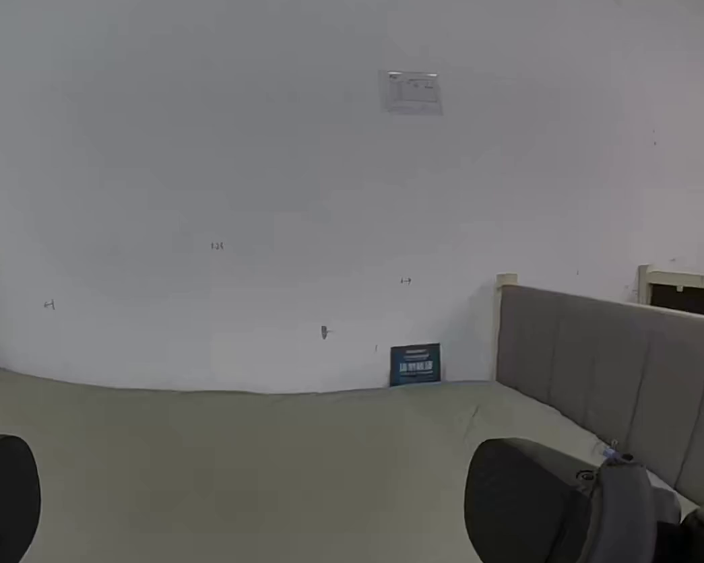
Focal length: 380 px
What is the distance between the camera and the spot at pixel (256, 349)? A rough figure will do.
About 1.2 m.
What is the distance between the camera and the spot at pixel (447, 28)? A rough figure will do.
About 1.3 m.
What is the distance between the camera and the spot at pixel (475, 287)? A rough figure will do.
About 1.3 m.
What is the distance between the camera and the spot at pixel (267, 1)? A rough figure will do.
About 1.1 m.
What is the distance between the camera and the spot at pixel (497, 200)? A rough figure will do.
About 1.3 m.
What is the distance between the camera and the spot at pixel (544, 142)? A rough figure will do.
About 1.4 m.
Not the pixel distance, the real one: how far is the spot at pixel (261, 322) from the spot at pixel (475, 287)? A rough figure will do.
About 0.7 m.
